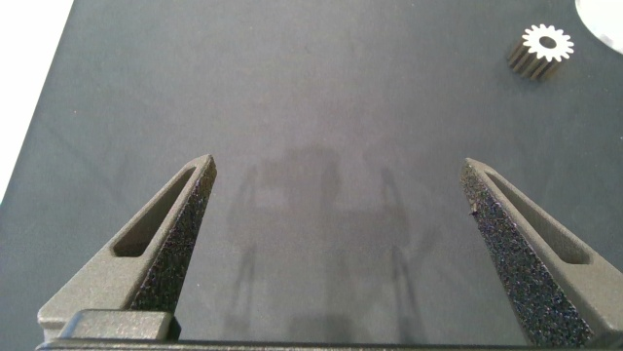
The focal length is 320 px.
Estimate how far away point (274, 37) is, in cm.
31.1
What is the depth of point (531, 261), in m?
0.083
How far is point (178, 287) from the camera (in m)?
0.090
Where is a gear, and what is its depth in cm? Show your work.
Pixel: (541, 50)
Edges: (521, 40), (559, 64)
Span in pixels = √((559 - 521)² + (64 - 40)²) = 45 px
Real span ≈ 3.7 cm
Distance from the camera = focal length · real span / span in pixels = 320 · 3.7 / 45 = 26.3 cm
